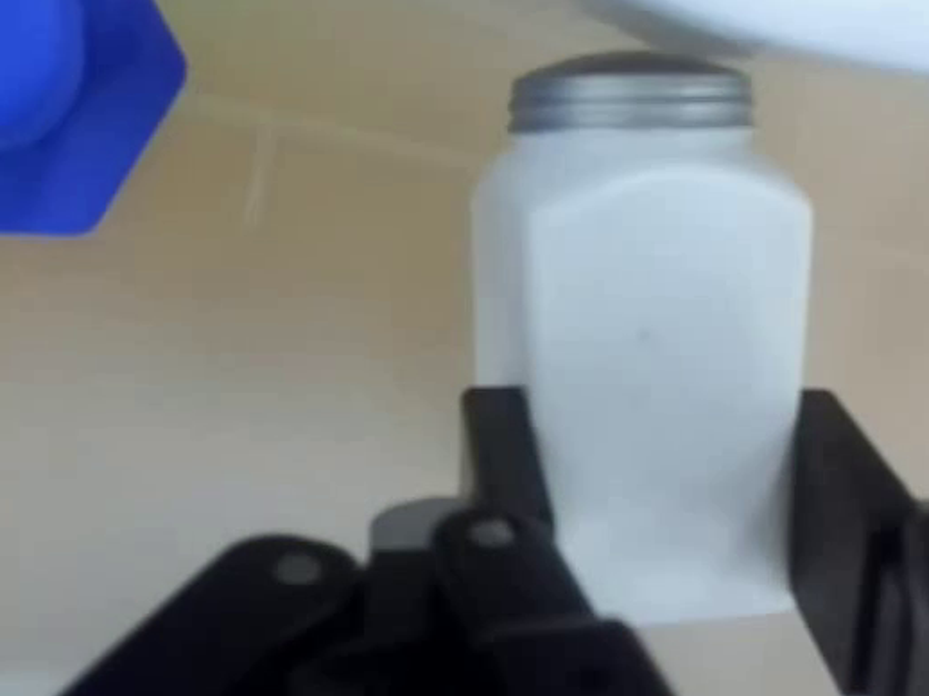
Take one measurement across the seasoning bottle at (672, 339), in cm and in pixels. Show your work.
Actual size ≈ 4.0 cm
Edge pixels: (474, 339), (806, 339)
Size in the image = 806 − 474 = 332 px
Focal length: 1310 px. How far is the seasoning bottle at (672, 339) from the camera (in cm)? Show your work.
Distance from the camera = focal length × actual size / size in the image = 1310 × 4.0 / 332 = 15.8 cm
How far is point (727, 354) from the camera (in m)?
0.15
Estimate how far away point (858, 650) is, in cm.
13.9
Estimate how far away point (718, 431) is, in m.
0.15
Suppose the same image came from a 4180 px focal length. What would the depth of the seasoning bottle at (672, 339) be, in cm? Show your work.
Distance from the camera = focal length × actual size / size in the image = 4180 × 4.0 / 332 = 50.4 cm
